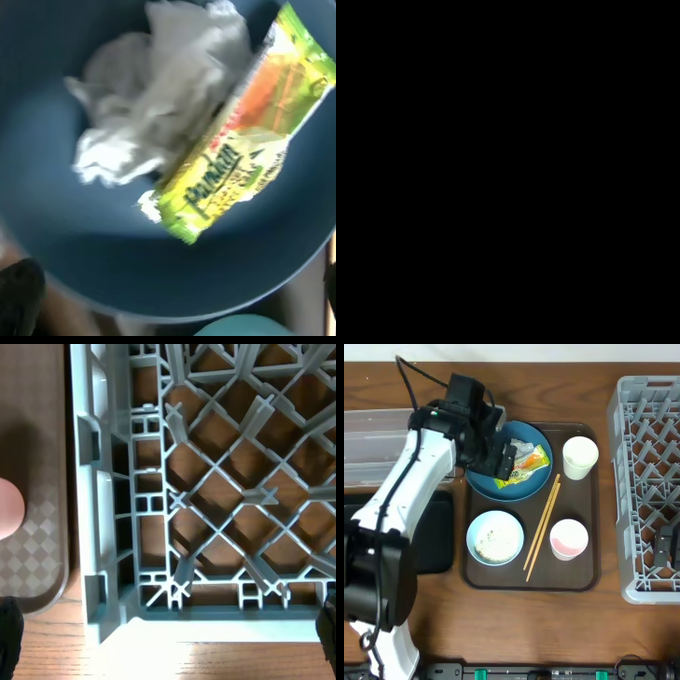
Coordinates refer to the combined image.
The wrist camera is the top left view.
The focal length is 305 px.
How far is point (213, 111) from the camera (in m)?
0.162
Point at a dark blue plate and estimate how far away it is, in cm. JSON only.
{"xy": [70, 252], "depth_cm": 16.2}
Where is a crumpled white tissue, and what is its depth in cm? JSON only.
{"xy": [154, 103], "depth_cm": 15.7}
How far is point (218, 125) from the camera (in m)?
0.159
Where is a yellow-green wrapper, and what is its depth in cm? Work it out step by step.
Position in the image: (246, 160)
Edge pixels: (173, 234), (316, 43)
Apparent span = √((316 - 173)² + (234 - 43)²) = 239 px
True span ≈ 13.2 cm
Depth = focal length · true span / apparent span = 305 · 13.2 / 239 = 16.8 cm
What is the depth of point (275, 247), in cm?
18.1
